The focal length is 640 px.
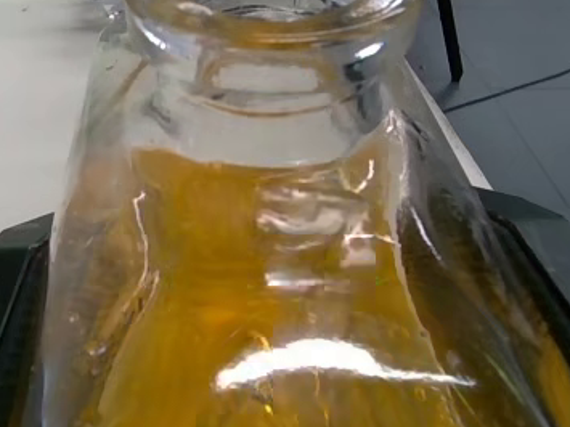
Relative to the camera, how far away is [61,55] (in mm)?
308

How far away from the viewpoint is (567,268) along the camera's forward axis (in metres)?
0.07

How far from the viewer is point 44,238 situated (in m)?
0.08

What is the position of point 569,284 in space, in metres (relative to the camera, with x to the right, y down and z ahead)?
(0.030, 0.007, 0.072)

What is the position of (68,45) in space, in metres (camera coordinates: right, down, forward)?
(-0.115, -0.089, 0.317)

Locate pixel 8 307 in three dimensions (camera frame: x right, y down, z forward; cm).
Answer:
(-3.0, 1.0, 6.6)

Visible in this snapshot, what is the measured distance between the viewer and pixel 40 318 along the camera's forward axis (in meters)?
0.07

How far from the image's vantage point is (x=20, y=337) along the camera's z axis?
0.06m

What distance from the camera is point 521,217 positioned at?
0.264ft

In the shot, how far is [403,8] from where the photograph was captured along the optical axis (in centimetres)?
7.9

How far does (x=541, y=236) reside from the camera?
3.06 inches

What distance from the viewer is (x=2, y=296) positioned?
0.07 m
